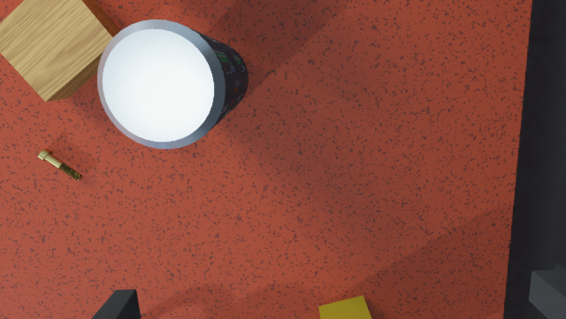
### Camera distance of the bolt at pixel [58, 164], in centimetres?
roughly 28.8 centimetres

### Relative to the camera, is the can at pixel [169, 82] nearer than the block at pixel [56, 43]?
yes

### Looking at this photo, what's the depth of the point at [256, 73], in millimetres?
roughly 281 millimetres

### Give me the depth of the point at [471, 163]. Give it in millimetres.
roughly 300 millimetres

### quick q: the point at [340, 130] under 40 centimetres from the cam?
yes

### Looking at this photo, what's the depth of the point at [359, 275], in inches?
roughly 12.7 inches

